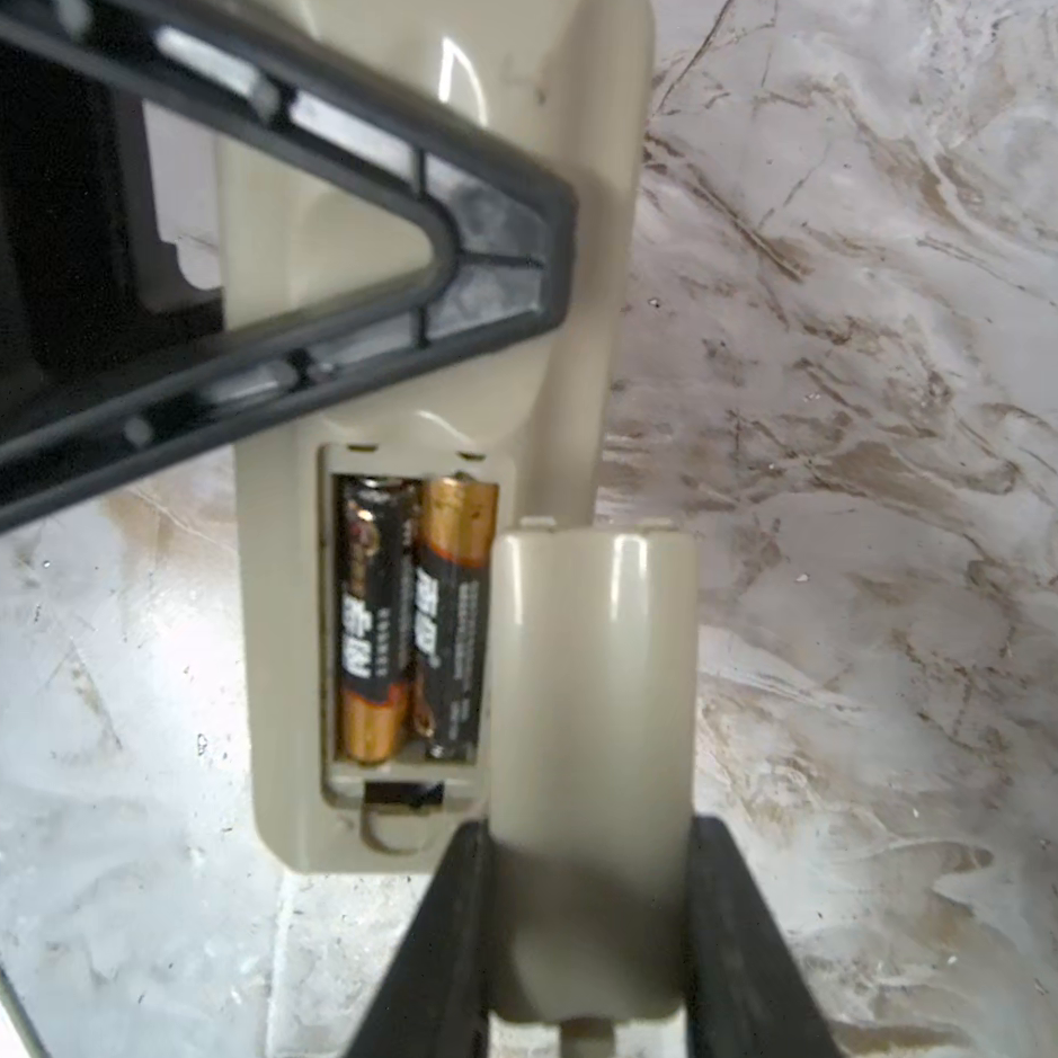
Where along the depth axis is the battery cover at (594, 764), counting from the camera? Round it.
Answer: About 8 cm.
